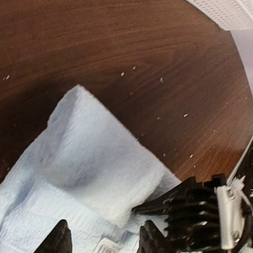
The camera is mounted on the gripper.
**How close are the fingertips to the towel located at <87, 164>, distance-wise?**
The towel located at <87, 164> is 69 mm away.

